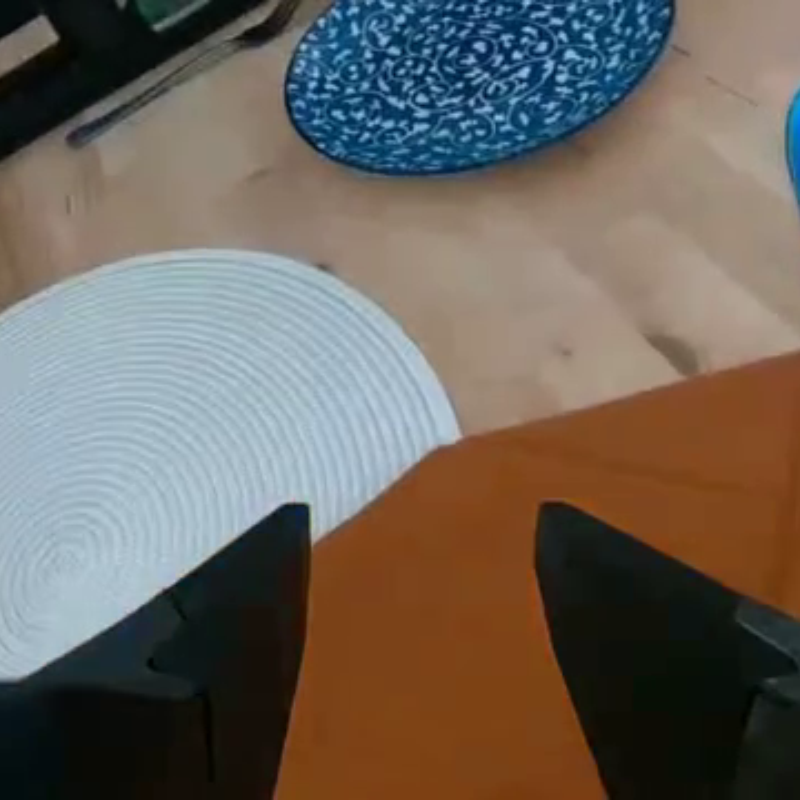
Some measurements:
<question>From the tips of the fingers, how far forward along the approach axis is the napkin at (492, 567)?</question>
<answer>approx. 12.4 centimetres</answer>
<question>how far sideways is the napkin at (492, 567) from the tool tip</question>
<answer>3.8 centimetres right</answer>
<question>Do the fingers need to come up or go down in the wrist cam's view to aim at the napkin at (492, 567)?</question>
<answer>down</answer>
